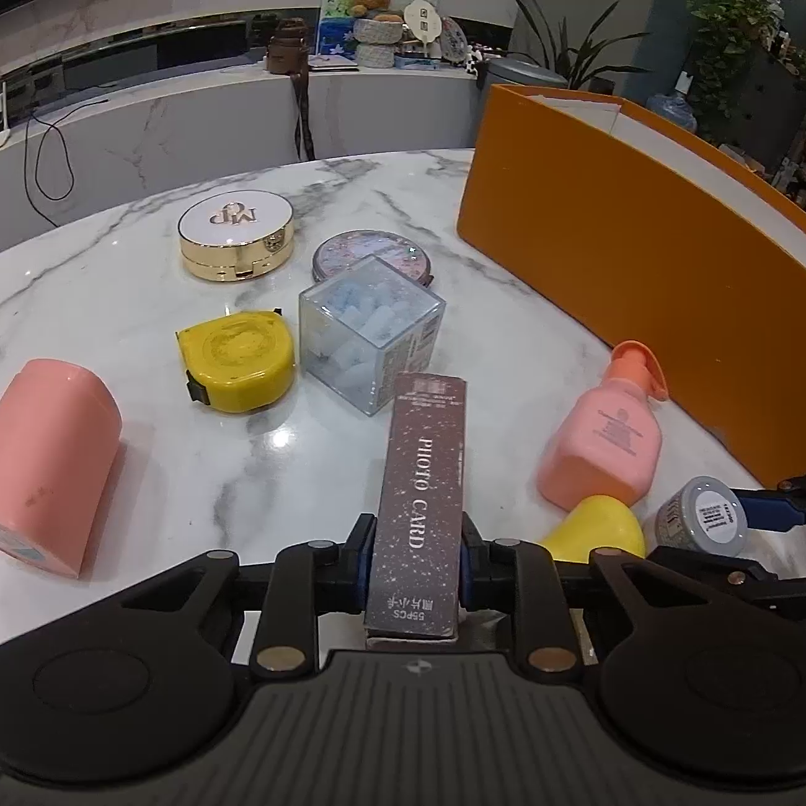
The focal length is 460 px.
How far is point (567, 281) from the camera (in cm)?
27.1
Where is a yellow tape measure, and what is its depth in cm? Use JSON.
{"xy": [240, 360], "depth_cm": 19.4}
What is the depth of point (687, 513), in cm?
16.6
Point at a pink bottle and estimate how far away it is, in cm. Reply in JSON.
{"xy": [38, 472], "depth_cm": 11.6}
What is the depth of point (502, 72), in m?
1.051
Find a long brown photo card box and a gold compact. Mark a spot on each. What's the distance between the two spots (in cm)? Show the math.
Long brown photo card box: at (426, 484), depth ≈ 12.7 cm
Gold compact: at (237, 233), depth ≈ 24.3 cm
Difference across the image ≈ 16.5 cm
Depth difference = 24.3 - 12.7 = 11.6 cm
Total distance = sqrt(difference across the image^2 + depth difference^2) = sqrt(16.5^2 + 11.6^2) = 20.2 cm
